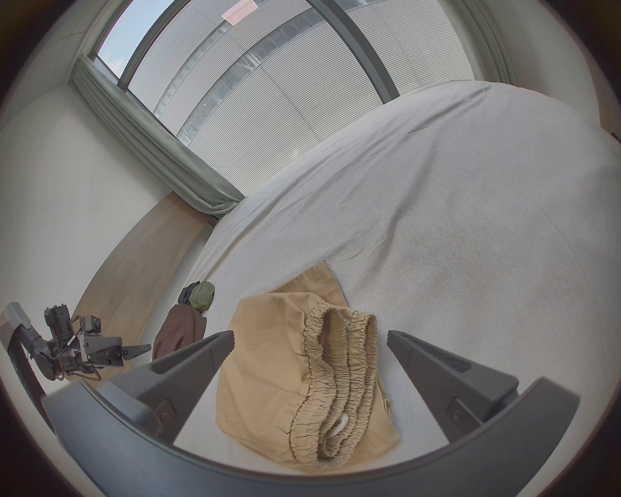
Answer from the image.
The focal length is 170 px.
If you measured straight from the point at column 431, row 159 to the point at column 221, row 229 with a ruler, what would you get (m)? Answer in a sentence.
The actual distance between the point at column 431, row 159 and the point at column 221, row 229 is close to 1.141 m.
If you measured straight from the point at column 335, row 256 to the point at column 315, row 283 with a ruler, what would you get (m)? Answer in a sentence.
The actual distance between the point at column 335, row 256 and the point at column 315, row 283 is close to 0.059 m.
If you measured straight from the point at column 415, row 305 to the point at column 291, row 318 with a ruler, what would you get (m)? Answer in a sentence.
The actual distance between the point at column 415, row 305 and the point at column 291, row 318 is close to 0.140 m.
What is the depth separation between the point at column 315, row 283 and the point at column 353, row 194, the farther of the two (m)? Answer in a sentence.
The range offset of the point at column 353, row 194 beyond the point at column 315, row 283 is 0.104 m.
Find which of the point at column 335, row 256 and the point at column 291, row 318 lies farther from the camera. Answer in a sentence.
Of the point at column 335, row 256 and the point at column 291, row 318, the more remote from the camera is the point at column 335, row 256.
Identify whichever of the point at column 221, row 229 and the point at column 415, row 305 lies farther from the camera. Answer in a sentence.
When the point at column 221, row 229 and the point at column 415, row 305 are compared by camera distance, the farther is the point at column 221, row 229.
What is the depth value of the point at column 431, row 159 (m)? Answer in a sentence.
The range from the camera to the point at column 431, row 159 is 0.257 m.
